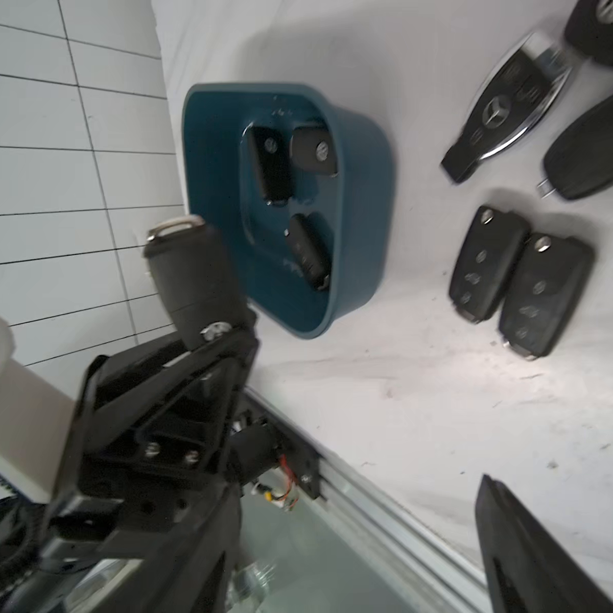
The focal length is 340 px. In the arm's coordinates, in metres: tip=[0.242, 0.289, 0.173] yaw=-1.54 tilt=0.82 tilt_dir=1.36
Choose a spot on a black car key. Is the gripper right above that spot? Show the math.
Black car key: at (497, 235)
Going straight down, the gripper lands at: (545, 352)
Error right in the picture ≈ -0.033 m
Error up in the picture ≈ 0.057 m
Picture right, in the arm's axes = (cos(yaw), sin(yaw)) = (cos(-1.54), sin(-1.54)) = (0.031, -1.000)
Picture up, in the arm's axes = (-sin(yaw), cos(yaw)) = (1.000, 0.031)
Move = error right × picture right + error up × picture up = -0.033 × (0.031, -1.000) + 0.057 × (1.000, 0.031) = (0.056, 0.035) m
Goal = tip + move = (0.242, 0.289) + (0.056, 0.035) = (0.298, 0.324) m
Distance to move = √(0.056² + 0.035²) = 0.066 m
Lined up (within 0.02 m)? 0.066 ≥ 0.02, so no
